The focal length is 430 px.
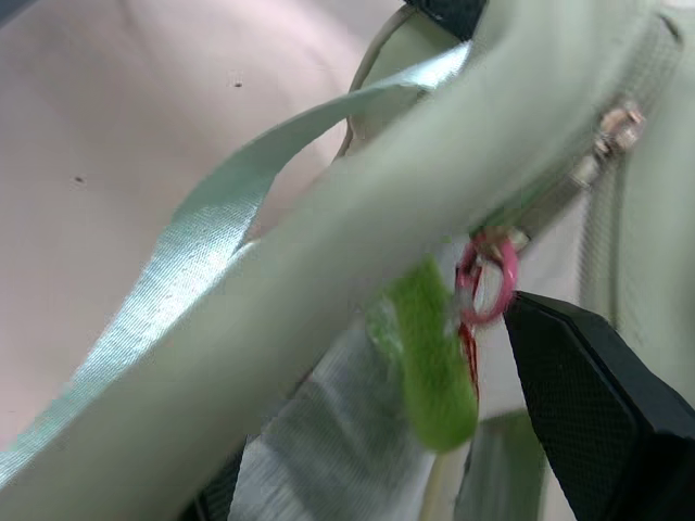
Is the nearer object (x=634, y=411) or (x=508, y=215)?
(x=634, y=411)

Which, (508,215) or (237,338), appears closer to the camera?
(237,338)

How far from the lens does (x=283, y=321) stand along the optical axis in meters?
0.068

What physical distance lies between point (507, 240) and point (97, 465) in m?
0.082

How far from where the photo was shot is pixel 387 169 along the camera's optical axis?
7.1cm

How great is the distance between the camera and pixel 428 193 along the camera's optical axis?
0.237ft

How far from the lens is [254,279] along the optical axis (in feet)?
0.232

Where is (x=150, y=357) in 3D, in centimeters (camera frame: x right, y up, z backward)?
(-3.0, -1.5, -6.5)

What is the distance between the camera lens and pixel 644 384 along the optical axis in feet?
0.201

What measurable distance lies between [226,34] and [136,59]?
2.17 inches

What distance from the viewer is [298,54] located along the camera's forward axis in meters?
0.262

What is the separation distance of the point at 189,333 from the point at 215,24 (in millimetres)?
248

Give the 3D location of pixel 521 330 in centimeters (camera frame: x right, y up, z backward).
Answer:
(3.7, -1.5, -8.8)

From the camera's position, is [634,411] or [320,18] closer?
[634,411]

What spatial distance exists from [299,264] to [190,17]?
0.245 m

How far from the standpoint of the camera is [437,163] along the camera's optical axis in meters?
0.072

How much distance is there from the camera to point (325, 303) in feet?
0.232
